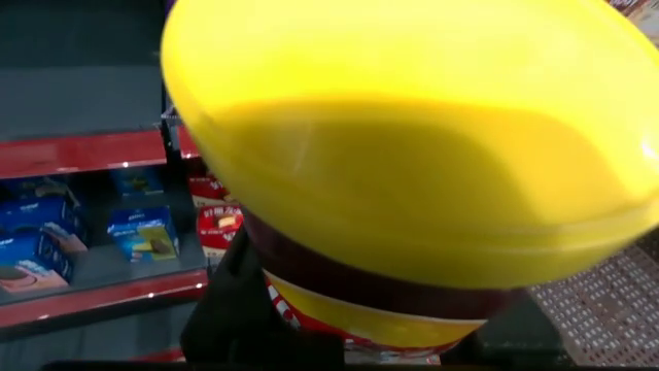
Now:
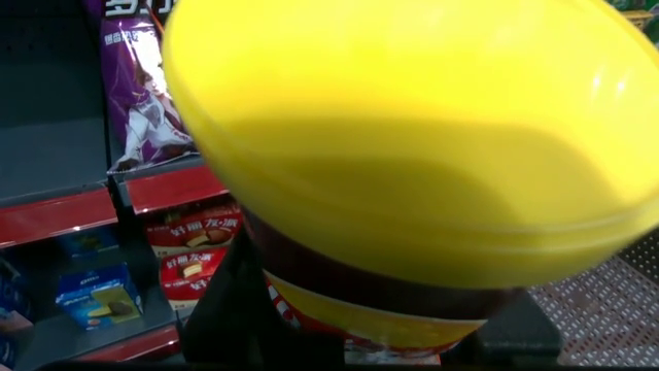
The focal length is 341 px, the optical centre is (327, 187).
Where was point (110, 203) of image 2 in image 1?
[161, 145]
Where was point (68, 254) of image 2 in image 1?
[119, 192]
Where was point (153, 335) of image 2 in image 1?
[186, 276]
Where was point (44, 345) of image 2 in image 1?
[95, 268]
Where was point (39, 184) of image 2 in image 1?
[102, 120]
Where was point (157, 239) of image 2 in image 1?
[197, 189]
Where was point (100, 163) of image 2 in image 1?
[155, 106]
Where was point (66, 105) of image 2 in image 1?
[130, 51]
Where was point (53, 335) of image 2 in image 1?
[102, 261]
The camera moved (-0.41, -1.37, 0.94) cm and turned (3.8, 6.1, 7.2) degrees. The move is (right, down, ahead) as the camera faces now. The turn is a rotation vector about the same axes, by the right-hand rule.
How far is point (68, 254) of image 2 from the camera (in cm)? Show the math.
Match in image 1: (119, 192)
Lens distortion: small
Without the rotation = (119, 192) rotated by (-3.8, -6.1, -7.2) degrees = (68, 247)
Shift in y = 247 − 254 = -7 px, too small to triangulate
Depth ≈ 68.9 cm
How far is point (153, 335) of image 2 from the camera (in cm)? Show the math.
Match in image 1: (186, 276)
Lens distortion: small
Without the rotation = (186, 276) rotated by (-3.8, -6.1, -7.2) degrees = (153, 327)
Shift in y = 327 − 335 = -8 px, too small to triangulate
Depth ≈ 66.5 cm
